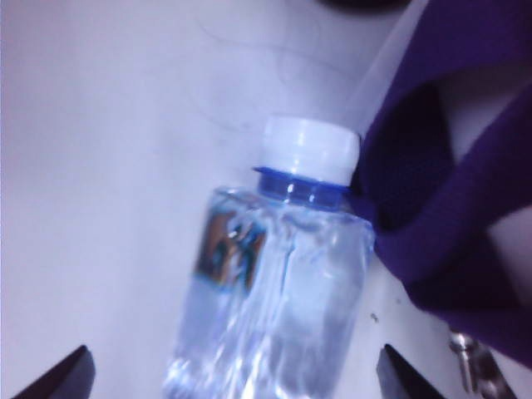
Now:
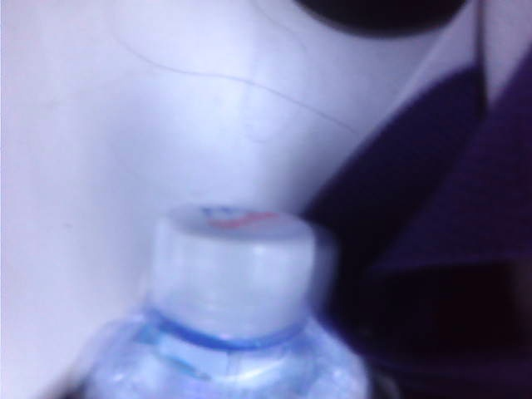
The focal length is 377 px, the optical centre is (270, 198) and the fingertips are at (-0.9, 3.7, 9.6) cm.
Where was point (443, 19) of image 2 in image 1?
[401, 4]
